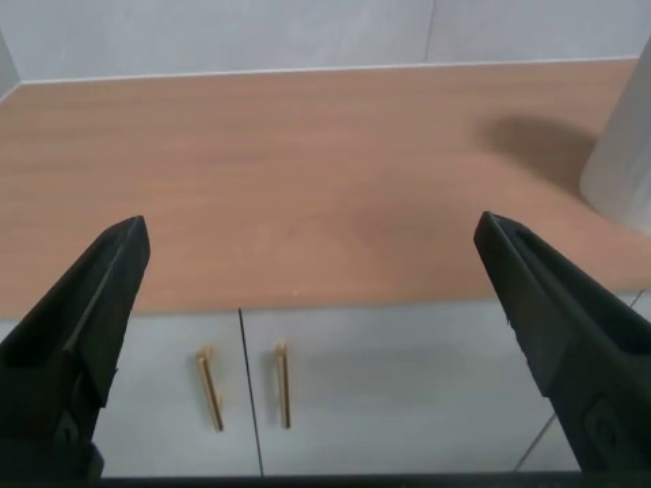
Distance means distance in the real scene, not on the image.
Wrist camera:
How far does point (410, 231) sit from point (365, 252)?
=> Around 0.061 m.
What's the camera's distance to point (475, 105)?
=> Approximately 0.746 m.
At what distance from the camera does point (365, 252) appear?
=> Point (365, 252) sits about 0.430 m away.
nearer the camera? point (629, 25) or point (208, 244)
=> The closer one is point (208, 244).
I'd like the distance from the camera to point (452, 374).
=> Approximately 0.520 m.
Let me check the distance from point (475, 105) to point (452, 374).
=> Around 0.451 m.
